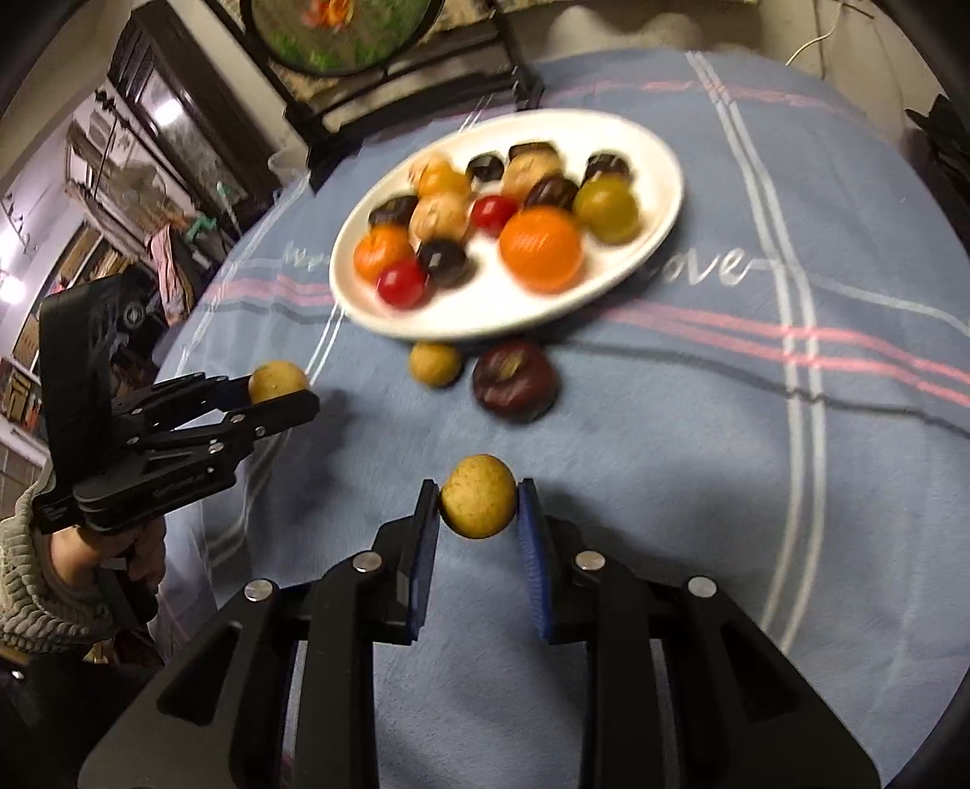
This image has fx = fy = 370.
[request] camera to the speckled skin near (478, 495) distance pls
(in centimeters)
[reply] In this image, the depth of the speckled skin near (478, 495) is roughly 11.0 centimetres.
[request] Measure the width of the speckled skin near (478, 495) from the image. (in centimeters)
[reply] To grasp the speckled skin near (478, 495), the gripper must open about 2.4 centimetres.
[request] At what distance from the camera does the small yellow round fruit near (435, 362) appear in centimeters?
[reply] The camera is separated from the small yellow round fruit near (435, 362) by 19.4 centimetres.
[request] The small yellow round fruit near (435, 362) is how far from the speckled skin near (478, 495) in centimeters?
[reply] The estimated distance from the small yellow round fruit near (435, 362) to the speckled skin near (478, 495) is 9.9 centimetres.
